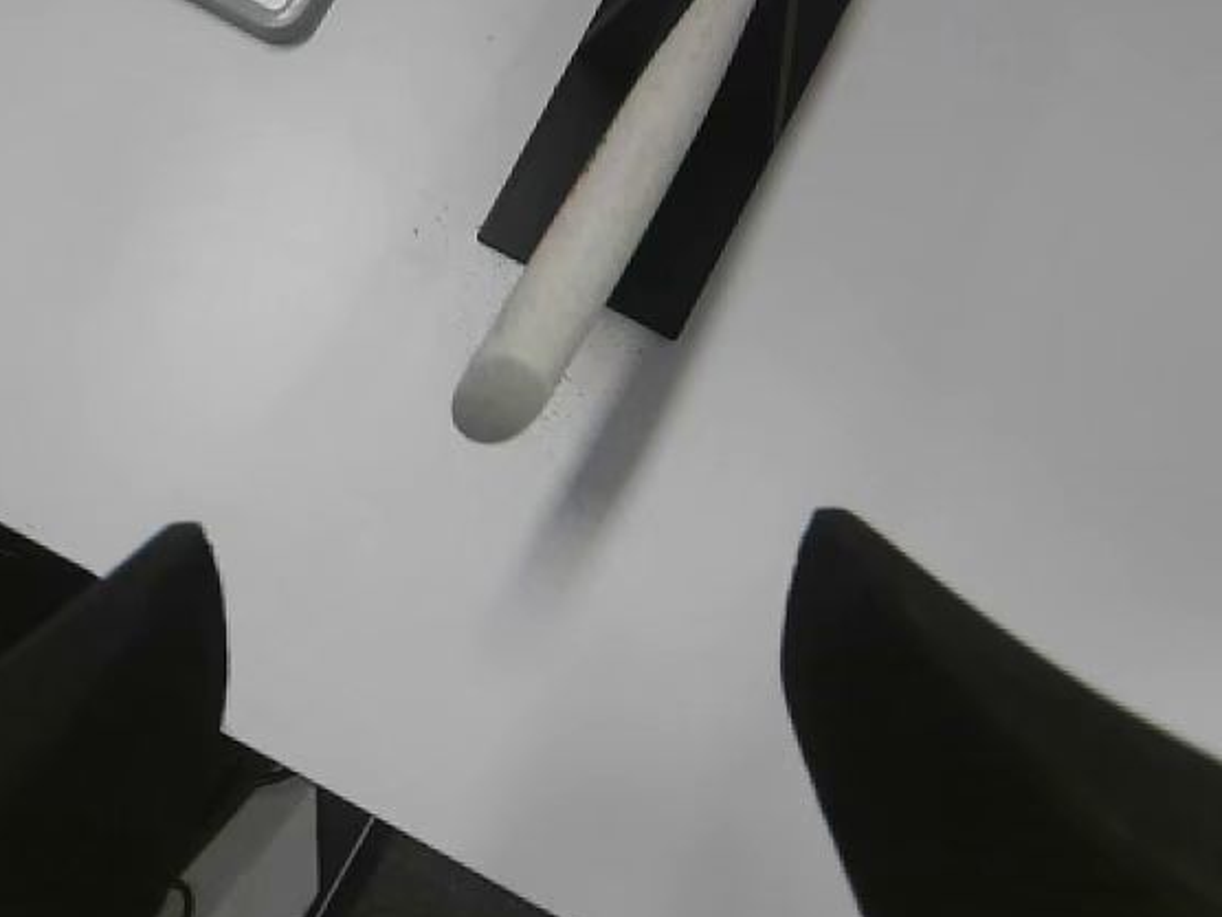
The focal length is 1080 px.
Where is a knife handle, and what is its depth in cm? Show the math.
Pixel: (620, 196)
Endpoints: (585, 165), (658, 206)
Apparent size = √((658 - 585)² + (206 - 165)²) = 84 px
Actual size ≈ 1.8 cm
Distance = focal length · actual size / apparent size = 1080 · 1.8 / 84 = 23.1 cm
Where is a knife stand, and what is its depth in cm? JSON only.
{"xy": [739, 135], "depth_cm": 37.8}
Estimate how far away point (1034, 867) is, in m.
0.07
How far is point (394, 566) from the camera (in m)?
0.36
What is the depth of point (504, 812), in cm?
35.8
